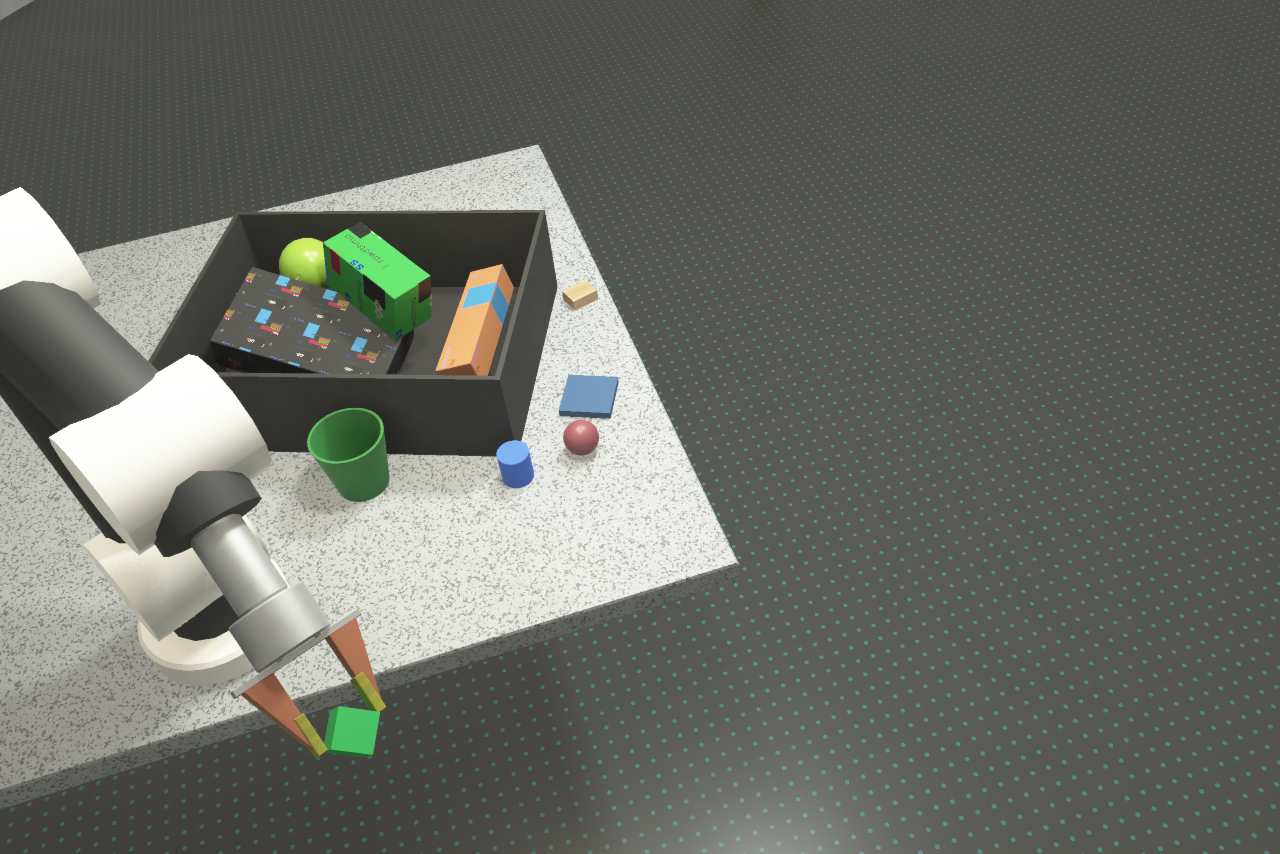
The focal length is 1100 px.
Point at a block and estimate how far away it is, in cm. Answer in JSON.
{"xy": [580, 295], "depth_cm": 139.6}
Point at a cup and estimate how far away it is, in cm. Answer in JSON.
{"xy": [348, 443], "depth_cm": 121.7}
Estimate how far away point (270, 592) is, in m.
0.85
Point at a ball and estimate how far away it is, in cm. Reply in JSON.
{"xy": [581, 437], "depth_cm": 119.7}
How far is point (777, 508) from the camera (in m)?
2.09
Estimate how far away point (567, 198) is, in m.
2.85
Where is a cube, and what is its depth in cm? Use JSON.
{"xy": [351, 731], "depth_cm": 84.7}
